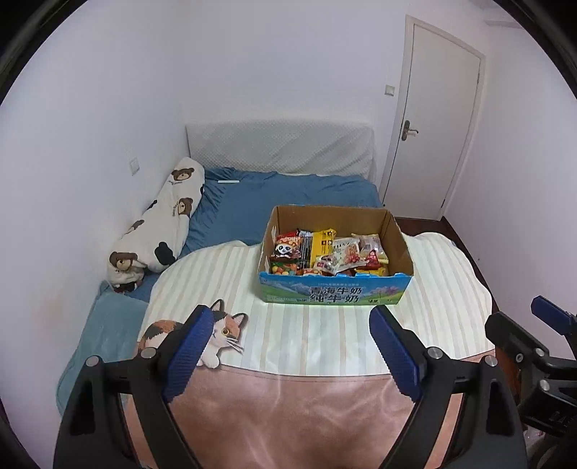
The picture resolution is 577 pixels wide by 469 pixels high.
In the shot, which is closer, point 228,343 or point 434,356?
point 434,356

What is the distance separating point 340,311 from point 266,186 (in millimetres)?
1320

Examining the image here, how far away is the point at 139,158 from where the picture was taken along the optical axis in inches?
40.76

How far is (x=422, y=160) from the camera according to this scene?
5.724 ft

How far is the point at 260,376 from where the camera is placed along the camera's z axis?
0.391 meters

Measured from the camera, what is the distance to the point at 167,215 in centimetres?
118.2

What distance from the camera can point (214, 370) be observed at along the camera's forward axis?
387mm

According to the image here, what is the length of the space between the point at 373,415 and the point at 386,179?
6.675ft

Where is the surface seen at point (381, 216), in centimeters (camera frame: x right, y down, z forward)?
(27.0, -8.9, 61.6)

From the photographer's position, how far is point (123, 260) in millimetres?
803

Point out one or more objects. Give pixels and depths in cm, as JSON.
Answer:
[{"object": "striped blanket", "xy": [224, 281], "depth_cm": 54.3}, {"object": "panda bag", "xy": [287, 249], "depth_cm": 57.1}, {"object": "closed door", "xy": [433, 126], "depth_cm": 148.7}, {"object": "blue sheet", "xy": [289, 195], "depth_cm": 153.6}, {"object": "cardboard box", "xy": [334, 294], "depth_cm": 47.6}, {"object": "bear-print bolster pillow", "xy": [162, 224], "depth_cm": 111.7}]

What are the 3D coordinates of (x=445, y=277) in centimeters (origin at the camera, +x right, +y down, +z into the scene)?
(44.6, 8.9, 51.9)

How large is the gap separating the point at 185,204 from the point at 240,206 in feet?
1.220

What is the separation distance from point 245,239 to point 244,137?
95.0 cm

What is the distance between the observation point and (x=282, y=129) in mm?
1582

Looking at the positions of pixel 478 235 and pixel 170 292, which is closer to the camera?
pixel 170 292

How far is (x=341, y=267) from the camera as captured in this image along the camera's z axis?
54.2cm

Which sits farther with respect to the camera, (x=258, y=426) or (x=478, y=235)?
(x=478, y=235)
